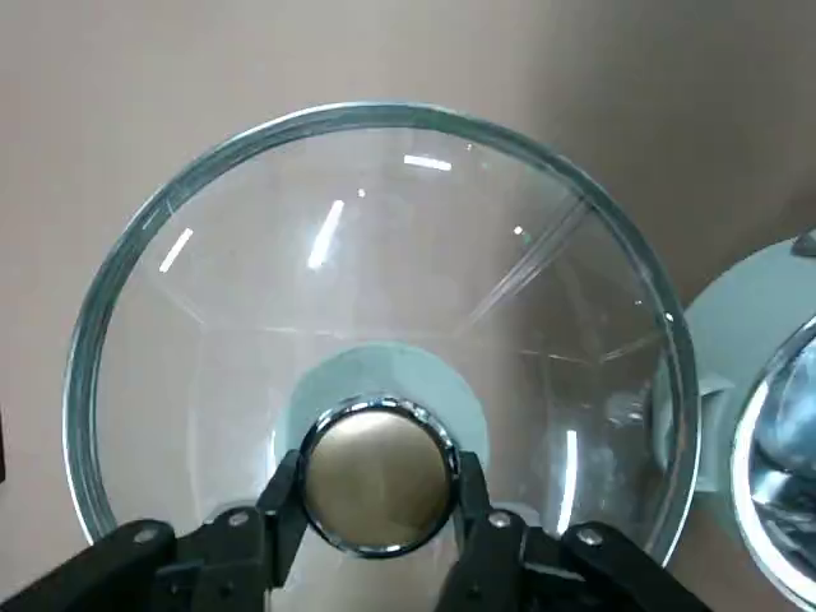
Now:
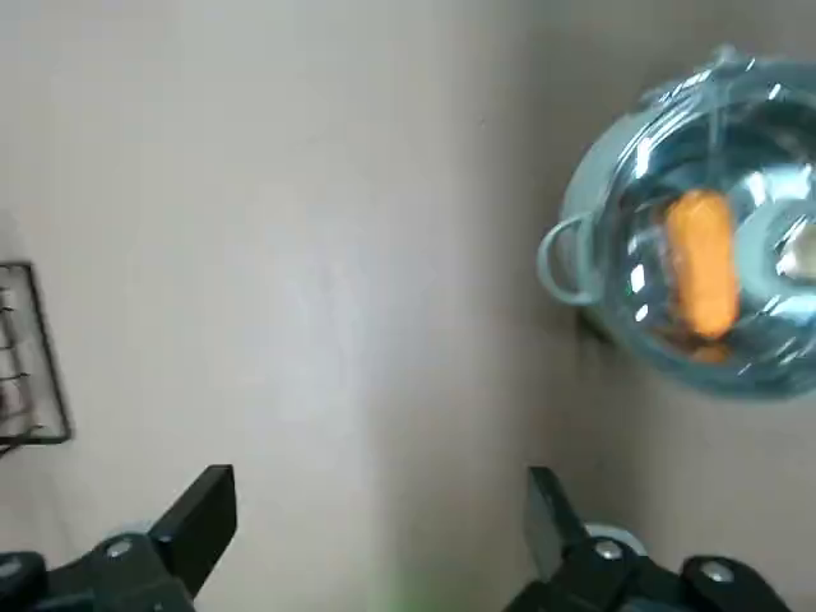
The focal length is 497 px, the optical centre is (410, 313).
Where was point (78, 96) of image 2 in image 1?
[70, 71]
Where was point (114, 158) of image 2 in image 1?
[99, 158]
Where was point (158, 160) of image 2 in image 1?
[156, 173]
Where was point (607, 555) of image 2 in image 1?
on the gripper
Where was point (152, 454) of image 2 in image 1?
[68, 518]
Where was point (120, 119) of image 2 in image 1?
[118, 112]
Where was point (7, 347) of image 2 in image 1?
out of view
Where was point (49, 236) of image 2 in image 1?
out of view
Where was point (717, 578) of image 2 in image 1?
on the gripper
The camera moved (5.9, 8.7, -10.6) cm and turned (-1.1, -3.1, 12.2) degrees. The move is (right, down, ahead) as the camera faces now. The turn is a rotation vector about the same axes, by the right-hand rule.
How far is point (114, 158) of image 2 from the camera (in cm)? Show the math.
Match in image 1: (99, 158)
Lens distortion: small
With the camera's turn undone = (99, 158) rotated by (1.1, 3.1, -12.2) degrees = (108, 218)
Shift in y = 218 − 158 = 60 px
Pixels from centre = 218 − 313 = -95 px
Depth = (focal length × move down − pixels from centre × move ahead) / shift = (497 × 8.7 − (-95) × (-10.6)) / 60 = (4323.9 − 1007) / 60 = 3316.9 / 60 = 55.3 cm
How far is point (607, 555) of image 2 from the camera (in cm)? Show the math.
Match in image 1: it moves with the camera, so can't triangulate
Depth ≈ 9.3 cm
